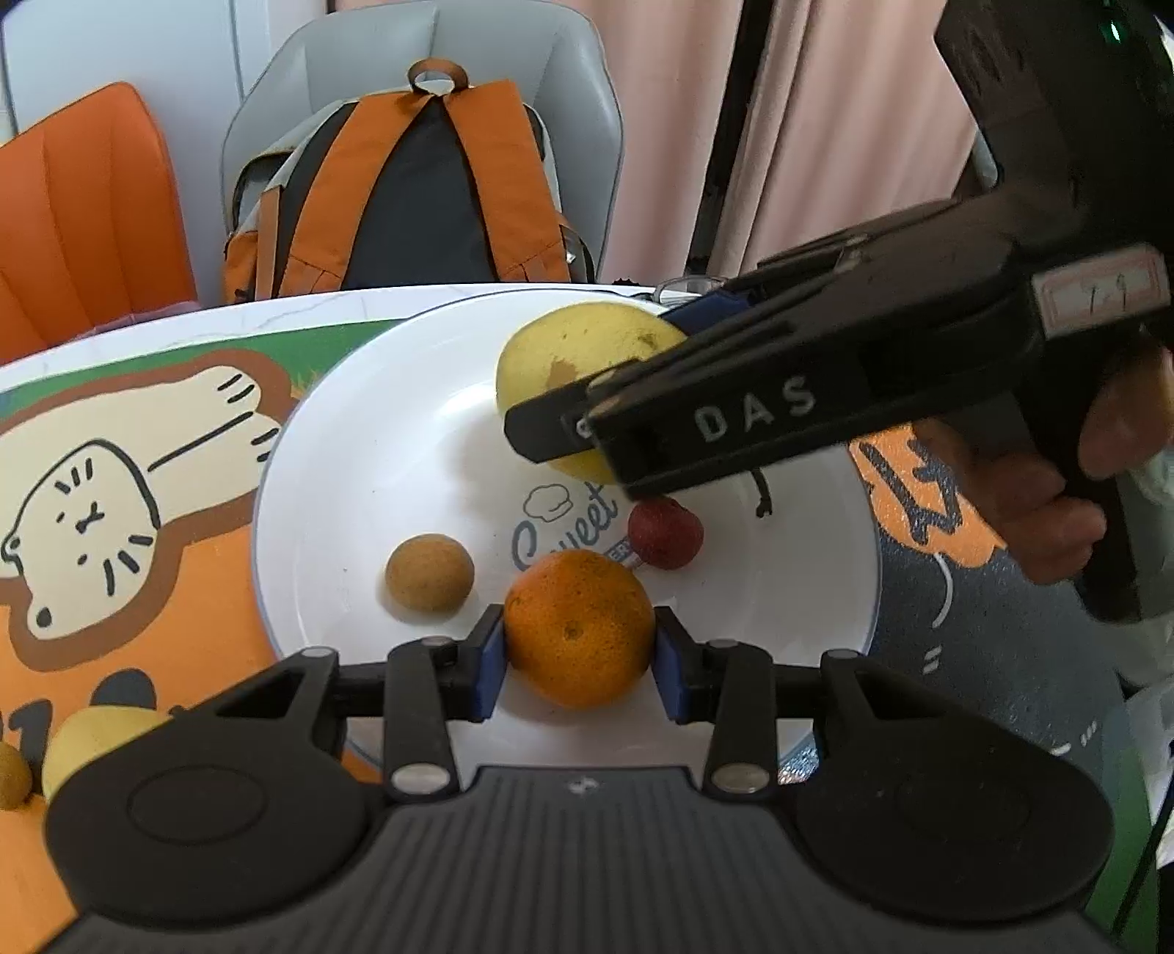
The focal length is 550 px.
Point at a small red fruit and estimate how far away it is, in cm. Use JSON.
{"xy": [666, 533], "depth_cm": 17.7}
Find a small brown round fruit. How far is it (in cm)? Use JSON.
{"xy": [430, 573], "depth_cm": 16.0}
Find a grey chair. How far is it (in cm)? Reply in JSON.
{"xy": [573, 89], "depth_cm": 46.5}
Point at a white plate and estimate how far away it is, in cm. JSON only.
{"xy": [353, 456], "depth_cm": 18.5}
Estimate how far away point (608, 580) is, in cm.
14.4
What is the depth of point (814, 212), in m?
1.35
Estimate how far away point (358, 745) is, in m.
0.12
